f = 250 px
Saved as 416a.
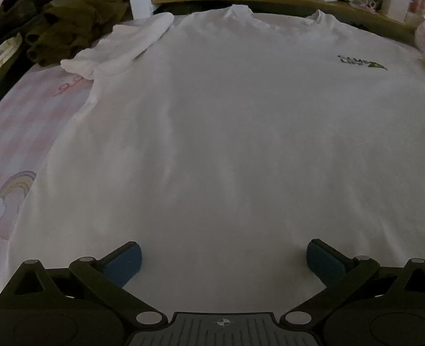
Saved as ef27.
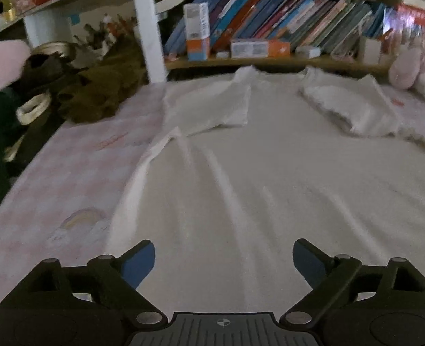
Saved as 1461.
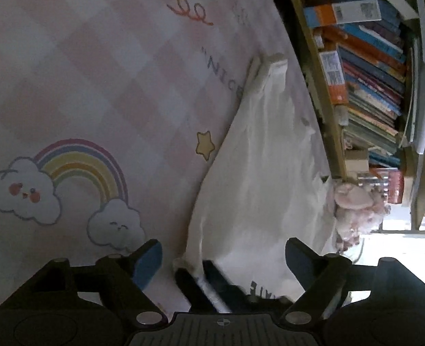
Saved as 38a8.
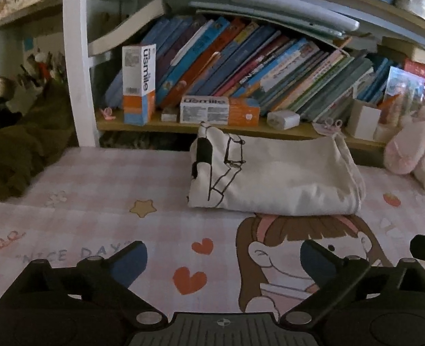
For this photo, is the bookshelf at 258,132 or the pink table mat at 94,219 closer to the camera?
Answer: The pink table mat
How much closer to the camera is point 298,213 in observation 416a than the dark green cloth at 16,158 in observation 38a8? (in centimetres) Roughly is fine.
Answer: 15cm
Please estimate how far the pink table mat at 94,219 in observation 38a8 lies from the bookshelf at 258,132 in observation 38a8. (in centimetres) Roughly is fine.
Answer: 31cm
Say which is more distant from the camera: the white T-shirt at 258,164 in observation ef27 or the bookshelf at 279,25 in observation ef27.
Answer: The bookshelf
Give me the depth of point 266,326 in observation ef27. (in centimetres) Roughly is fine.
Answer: 5cm
